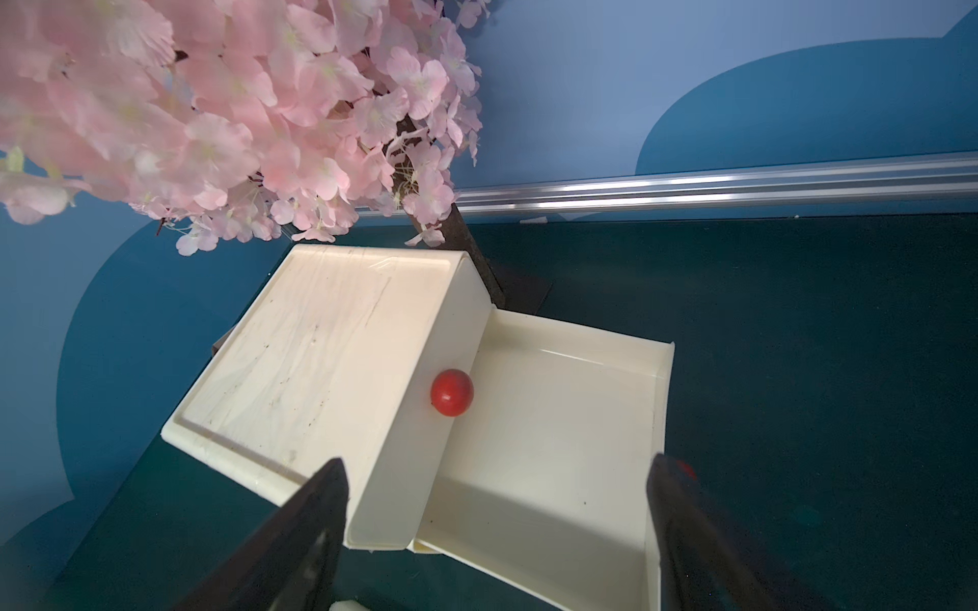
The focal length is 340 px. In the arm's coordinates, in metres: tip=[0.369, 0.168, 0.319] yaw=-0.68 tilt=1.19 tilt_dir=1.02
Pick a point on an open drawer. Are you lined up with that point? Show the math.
Open drawer: pixel (663, 381)
Going straight down, the gripper lands at: (593, 568)
Error right in the image ~ 0.088 m
Error up in the image ~ 0.108 m
Image right, in the arm's axes = (cos(yaw), sin(yaw)) = (cos(-0.68), sin(-0.68)) = (0.778, -0.629)
Image up, in the arm's axes = (-sin(yaw), cos(yaw)) = (0.629, 0.778)
Move = error right * image right + error up * image up = 0.088 * (0.778, -0.629) + 0.108 * (0.629, 0.778) = (0.136, 0.029) m
Target = tip + move = (0.369, 0.168) + (0.136, 0.029) = (0.505, 0.197) m
Distance to move = sqrt(0.136**2 + 0.029**2) = 0.139 m
Lined up (within 0.02 m)? 0.139 >= 0.02, so no
